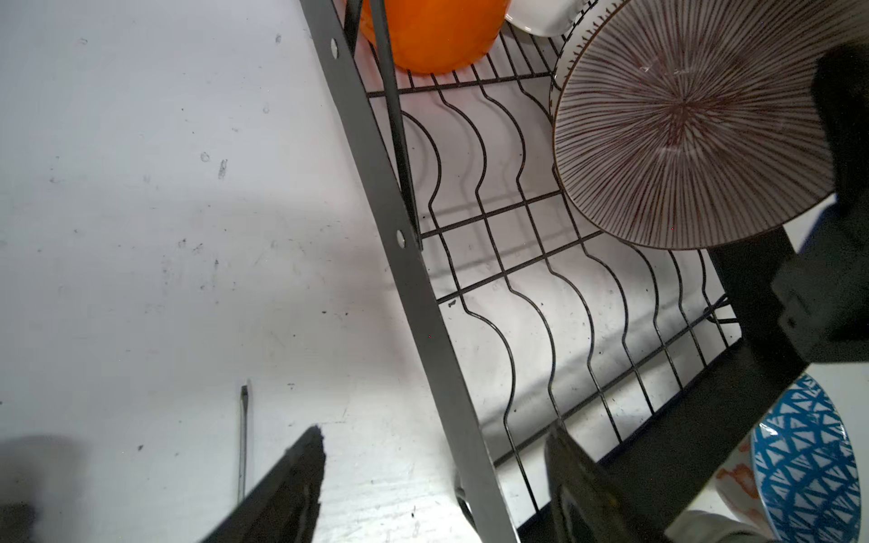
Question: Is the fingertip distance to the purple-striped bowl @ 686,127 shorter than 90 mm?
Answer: No

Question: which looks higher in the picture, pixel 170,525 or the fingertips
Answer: The fingertips

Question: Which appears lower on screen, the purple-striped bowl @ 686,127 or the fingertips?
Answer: The fingertips

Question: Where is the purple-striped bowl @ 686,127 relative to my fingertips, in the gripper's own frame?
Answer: 142 mm right, 76 mm up, 118 mm forward

